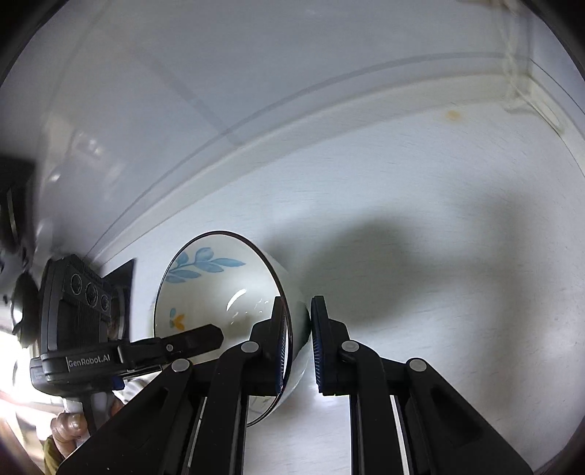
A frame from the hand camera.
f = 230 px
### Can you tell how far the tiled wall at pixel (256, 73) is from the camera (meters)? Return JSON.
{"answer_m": 0.274}

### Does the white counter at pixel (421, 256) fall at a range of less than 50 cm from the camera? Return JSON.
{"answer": true}

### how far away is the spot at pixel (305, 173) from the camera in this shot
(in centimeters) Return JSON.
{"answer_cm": 36.6}

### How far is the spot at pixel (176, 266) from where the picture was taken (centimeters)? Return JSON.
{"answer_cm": 16.7}

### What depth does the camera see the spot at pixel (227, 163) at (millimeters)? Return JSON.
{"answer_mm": 386}

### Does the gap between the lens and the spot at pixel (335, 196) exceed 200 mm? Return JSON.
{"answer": true}

